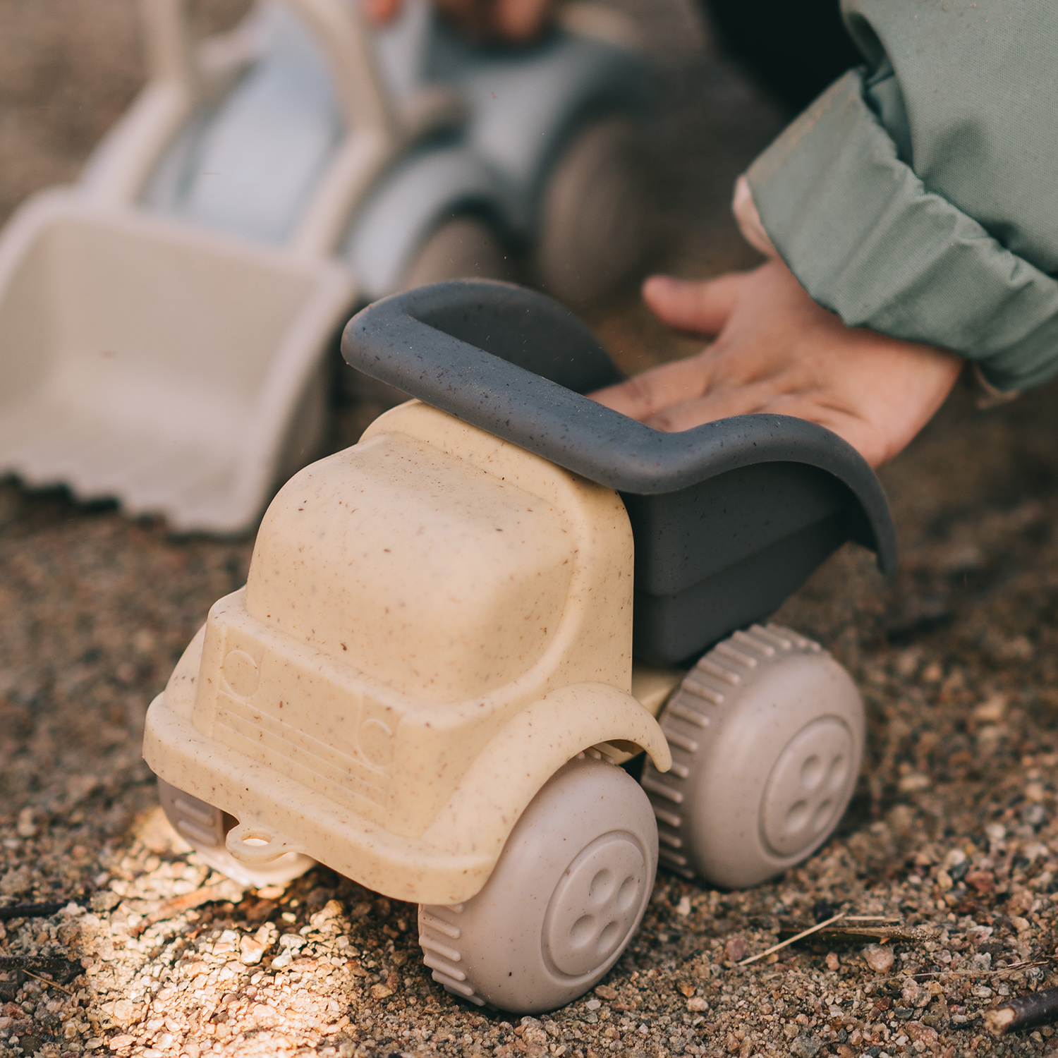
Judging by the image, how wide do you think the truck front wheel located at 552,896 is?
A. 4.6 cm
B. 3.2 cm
B
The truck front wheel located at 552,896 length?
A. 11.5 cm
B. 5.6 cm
B
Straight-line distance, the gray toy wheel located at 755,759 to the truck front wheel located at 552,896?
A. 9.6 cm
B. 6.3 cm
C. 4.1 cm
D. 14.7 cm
B
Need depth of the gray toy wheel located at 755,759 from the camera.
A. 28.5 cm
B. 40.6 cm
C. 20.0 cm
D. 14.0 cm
B
